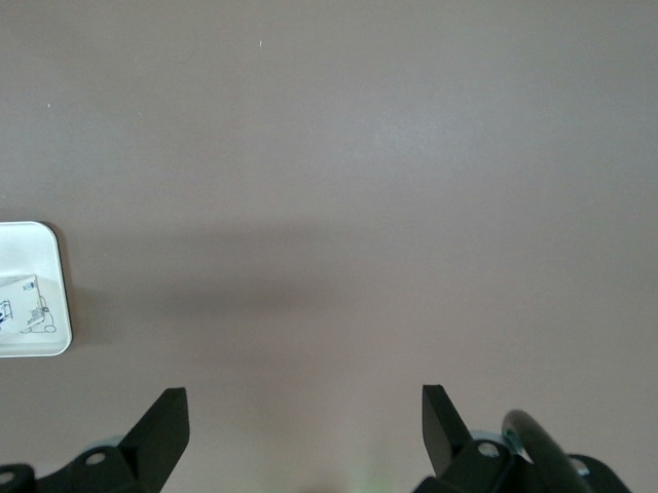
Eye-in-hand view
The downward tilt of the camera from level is 80 degrees.
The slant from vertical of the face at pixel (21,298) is 2 degrees.
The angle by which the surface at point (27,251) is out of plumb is 89 degrees.
